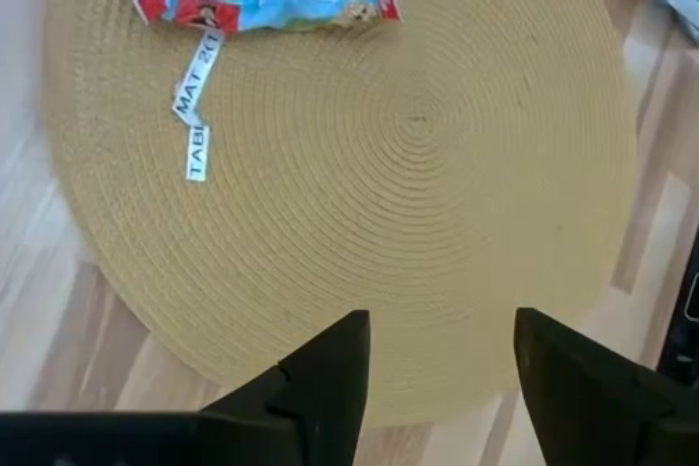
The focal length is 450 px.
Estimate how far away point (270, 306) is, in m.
0.242
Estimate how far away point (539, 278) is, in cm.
31.5
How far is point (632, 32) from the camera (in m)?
0.351
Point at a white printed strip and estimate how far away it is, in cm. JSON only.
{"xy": [188, 90], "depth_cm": 22.4}
